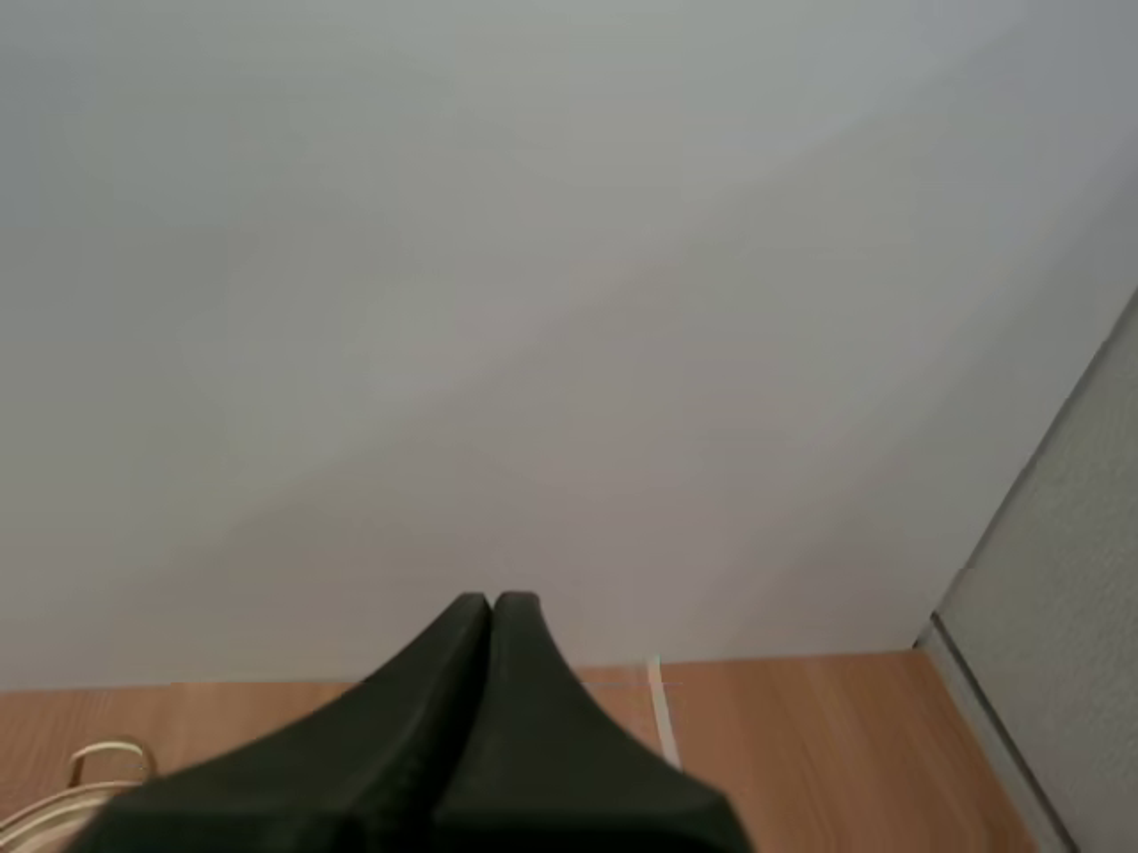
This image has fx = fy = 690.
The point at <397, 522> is 0.198 meters above the tabletop.
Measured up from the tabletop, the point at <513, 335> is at 0.351 meters.
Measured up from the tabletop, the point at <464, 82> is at 0.486 meters.
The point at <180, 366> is 0.333 meters above the tabletop.
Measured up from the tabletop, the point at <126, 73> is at 0.486 meters.
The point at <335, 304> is 0.372 meters above the tabletop.
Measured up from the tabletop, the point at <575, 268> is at 0.393 meters.
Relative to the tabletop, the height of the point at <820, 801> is 0.000 meters.
